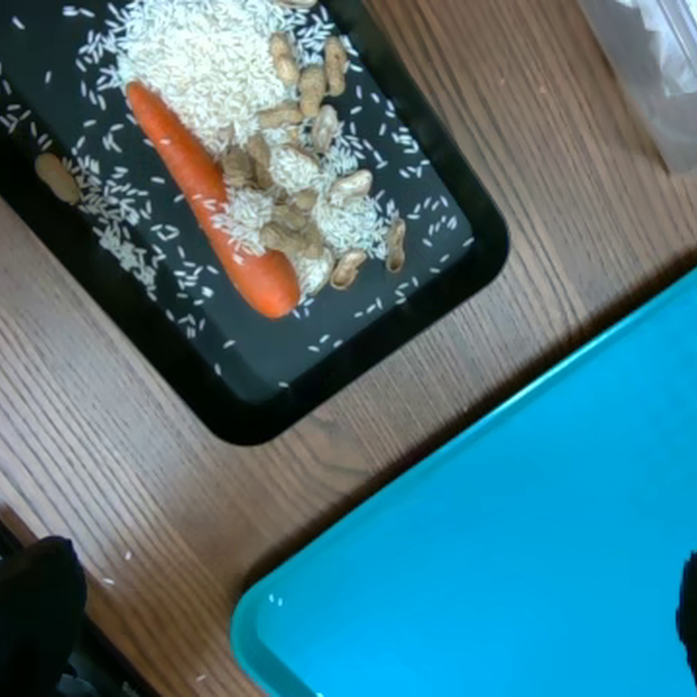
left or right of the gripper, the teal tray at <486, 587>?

right

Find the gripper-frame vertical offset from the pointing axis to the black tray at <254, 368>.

down 3.8 inches

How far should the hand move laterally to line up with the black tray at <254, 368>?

left 2.9 inches

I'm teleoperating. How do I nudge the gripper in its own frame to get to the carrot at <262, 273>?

left 2.4 inches, then down 1.4 inches, then forward 9.3 inches

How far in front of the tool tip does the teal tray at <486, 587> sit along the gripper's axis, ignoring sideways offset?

approximately 9.2 inches

